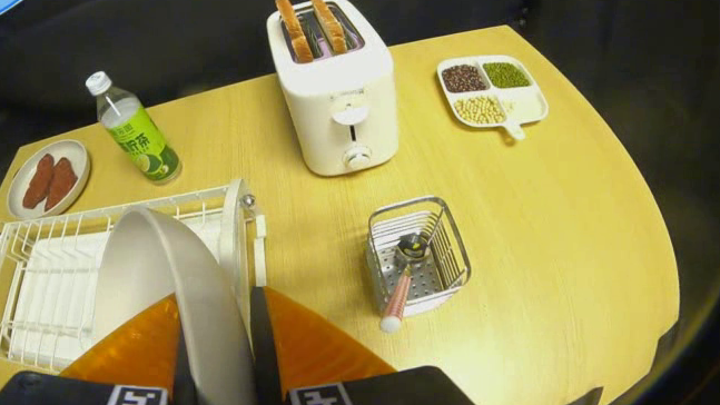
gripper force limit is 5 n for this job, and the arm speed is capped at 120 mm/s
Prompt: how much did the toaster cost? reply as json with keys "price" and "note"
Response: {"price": null, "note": "can't tell the price from the photo"}

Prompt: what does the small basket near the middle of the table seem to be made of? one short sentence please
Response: it looks like it's made of metal.

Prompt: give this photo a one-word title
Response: breakfast

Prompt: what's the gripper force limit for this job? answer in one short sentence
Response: the gripper force limit is 5 n.

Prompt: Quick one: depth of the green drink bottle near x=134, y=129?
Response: about 366 mm

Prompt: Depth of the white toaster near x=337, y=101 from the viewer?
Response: about 346 mm

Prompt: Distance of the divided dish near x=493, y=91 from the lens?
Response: about 504 mm

